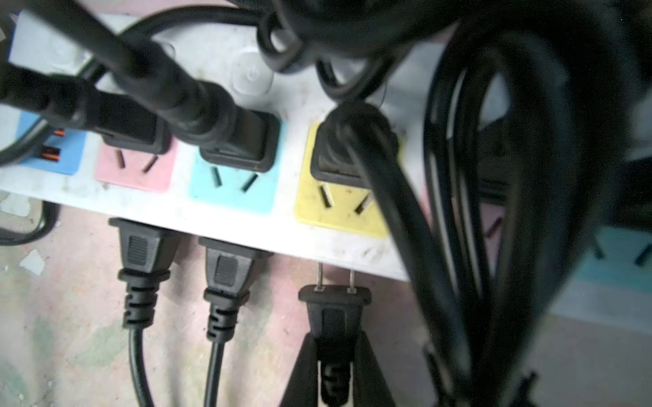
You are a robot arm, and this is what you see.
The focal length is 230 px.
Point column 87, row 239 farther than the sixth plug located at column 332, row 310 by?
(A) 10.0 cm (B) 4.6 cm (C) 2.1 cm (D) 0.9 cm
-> (B) 4.6 cm
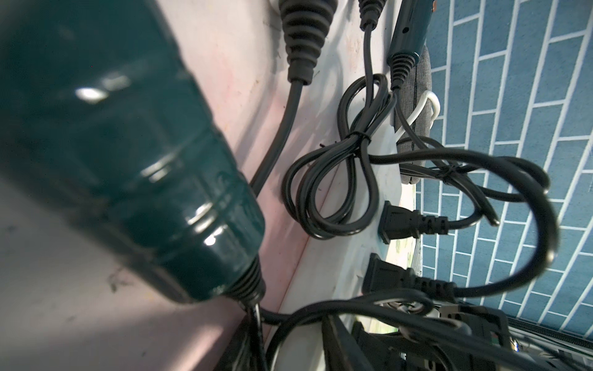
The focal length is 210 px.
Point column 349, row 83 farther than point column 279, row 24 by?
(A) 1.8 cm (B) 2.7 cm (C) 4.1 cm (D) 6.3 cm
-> (D) 6.3 cm
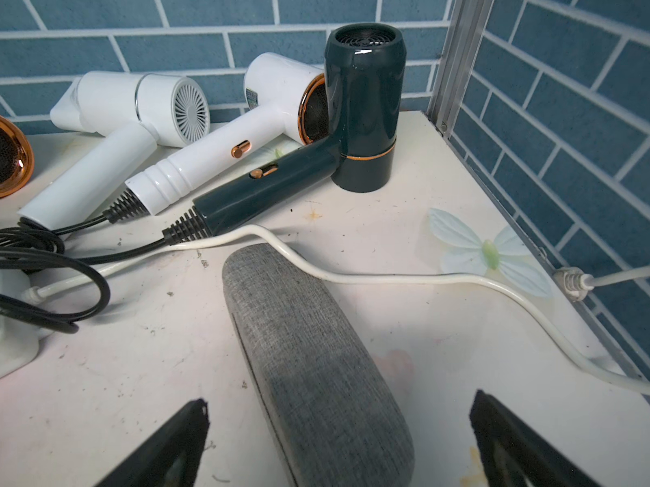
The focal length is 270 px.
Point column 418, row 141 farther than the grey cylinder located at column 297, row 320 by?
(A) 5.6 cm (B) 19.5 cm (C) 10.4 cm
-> (B) 19.5 cm
